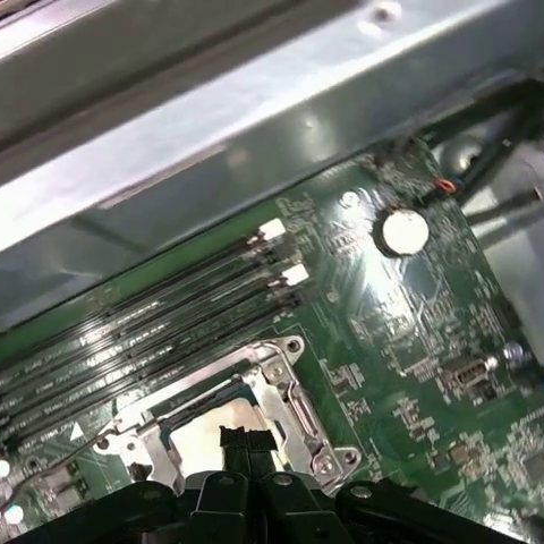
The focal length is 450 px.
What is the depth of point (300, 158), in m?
0.15
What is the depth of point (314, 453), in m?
0.20
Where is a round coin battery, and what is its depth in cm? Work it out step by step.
Pixel: (404, 229)
Edge pixels: (372, 232), (430, 232)
Size in the image = 430 - 372 = 58 px
Physical size ~ 2.5 cm
Depth = focal length * physical size / size in the image = 450 * 2.5 / 58 = 19.4 cm
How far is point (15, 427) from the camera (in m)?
0.20
